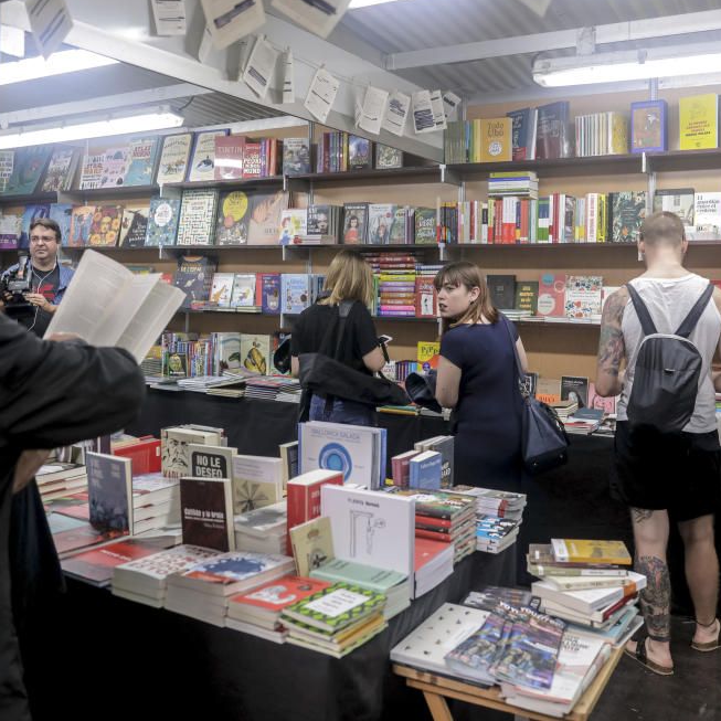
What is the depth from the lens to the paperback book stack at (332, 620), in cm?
186.3
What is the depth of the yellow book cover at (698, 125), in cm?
482.4
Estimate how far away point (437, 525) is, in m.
2.418
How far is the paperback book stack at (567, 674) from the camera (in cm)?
189.2
